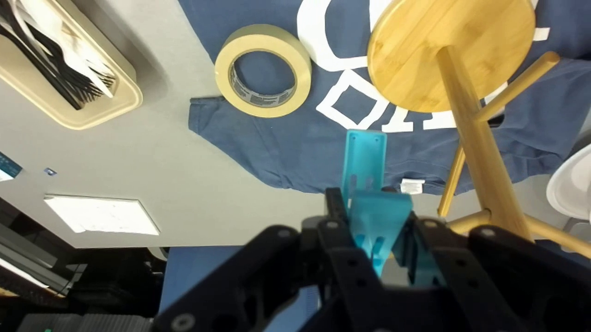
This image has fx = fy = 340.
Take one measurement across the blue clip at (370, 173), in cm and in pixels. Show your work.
Actual size ~ 5.8 cm
Opposite edges: (361, 130), (389, 252)
Size in pixels = sqrt((389 - 361)**2 + (252 - 130)**2) = 125 px
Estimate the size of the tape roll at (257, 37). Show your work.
Actual size ~ 11.2 cm
Opposite edges: (215, 71), (310, 71)
Size in pixels = 310 - 215 = 95 px
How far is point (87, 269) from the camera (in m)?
2.153
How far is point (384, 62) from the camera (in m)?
0.375
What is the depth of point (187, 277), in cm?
97.8
